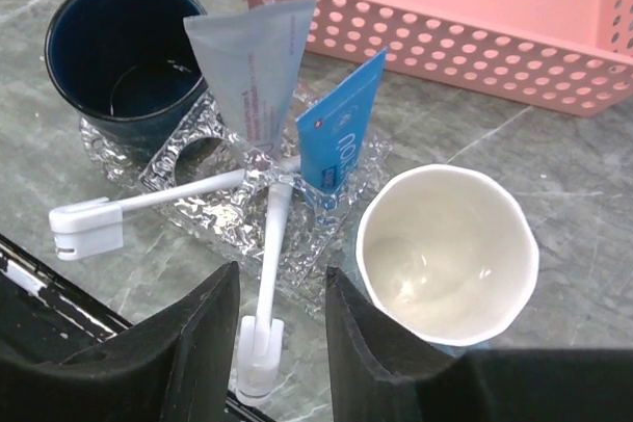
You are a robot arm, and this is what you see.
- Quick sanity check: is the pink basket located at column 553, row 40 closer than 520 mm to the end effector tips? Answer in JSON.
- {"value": true}
